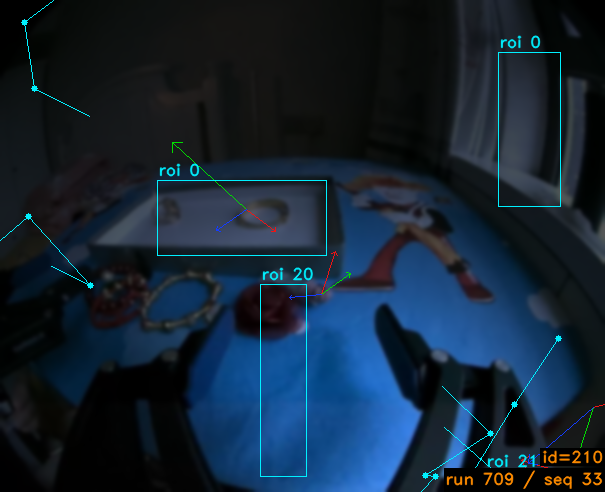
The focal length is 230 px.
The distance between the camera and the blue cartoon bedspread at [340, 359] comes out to 13.0 cm.
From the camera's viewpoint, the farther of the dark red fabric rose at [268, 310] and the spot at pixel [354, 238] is the spot at pixel [354, 238].
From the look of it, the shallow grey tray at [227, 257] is 18.1 cm from the camera.
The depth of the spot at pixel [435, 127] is 42.0 cm.
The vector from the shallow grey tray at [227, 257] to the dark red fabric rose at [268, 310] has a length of 6.7 cm.
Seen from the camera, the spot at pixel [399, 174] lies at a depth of 45.3 cm.
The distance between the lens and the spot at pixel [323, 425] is 9.6 cm.
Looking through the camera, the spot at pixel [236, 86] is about 80.8 cm away.
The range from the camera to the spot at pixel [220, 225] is 26.5 cm.
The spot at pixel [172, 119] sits 86.1 cm from the camera.
